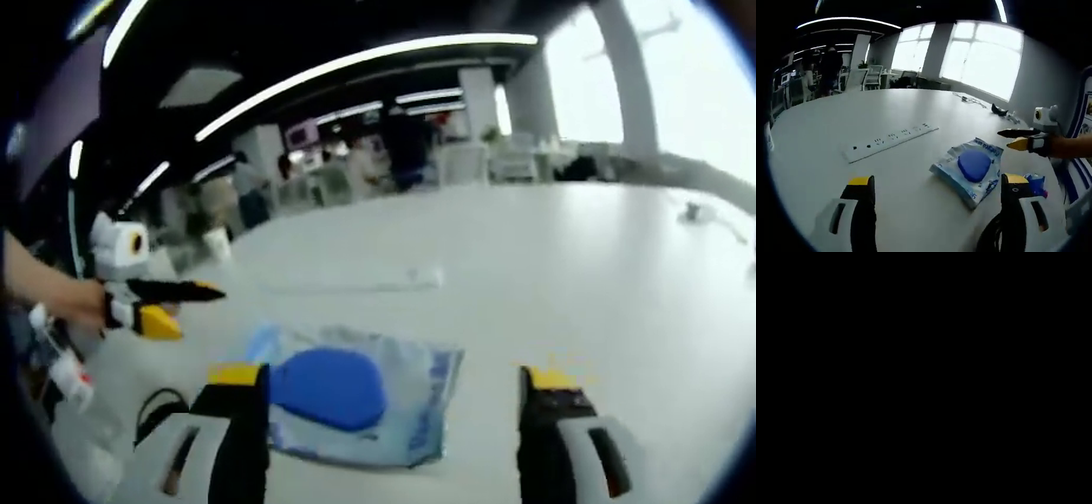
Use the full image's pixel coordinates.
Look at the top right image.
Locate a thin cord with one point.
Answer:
(967,99)

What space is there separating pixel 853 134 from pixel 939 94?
89.9 cm

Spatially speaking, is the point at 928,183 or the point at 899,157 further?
the point at 899,157

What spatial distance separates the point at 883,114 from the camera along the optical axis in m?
0.369

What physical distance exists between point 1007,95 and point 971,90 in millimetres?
776

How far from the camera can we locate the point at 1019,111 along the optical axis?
5.415 feet

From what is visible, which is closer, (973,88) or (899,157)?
(899,157)

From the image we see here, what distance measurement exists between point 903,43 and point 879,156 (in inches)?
169.99

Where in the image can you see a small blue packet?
[1034, 183]

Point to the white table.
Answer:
[824, 121]

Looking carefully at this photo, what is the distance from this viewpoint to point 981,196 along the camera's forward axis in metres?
0.154

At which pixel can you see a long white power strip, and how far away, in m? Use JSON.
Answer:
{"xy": [890, 142], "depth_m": 0.251}

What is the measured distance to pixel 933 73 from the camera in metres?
2.674

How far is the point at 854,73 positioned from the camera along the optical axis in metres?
1.183

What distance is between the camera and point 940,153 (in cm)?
26.2

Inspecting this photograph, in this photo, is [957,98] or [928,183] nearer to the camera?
[928,183]

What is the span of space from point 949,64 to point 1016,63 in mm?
1568

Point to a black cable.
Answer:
(992, 236)

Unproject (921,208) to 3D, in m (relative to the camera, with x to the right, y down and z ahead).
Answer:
(-0.019, 0.117, 0.132)

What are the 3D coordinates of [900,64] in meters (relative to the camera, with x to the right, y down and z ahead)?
(-1.196, -2.246, 3.286)

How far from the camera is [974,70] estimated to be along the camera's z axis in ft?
6.793

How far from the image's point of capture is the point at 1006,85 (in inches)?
68.40
